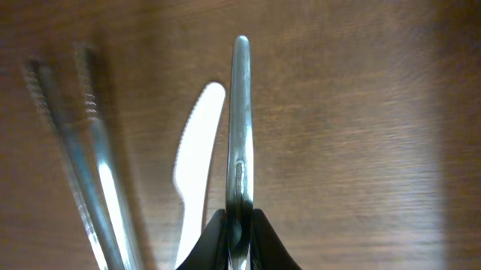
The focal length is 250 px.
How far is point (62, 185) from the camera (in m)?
0.191
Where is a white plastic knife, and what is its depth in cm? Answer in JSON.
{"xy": [196, 145], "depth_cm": 15.4}
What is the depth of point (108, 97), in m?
0.159
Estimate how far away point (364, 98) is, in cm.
12.7
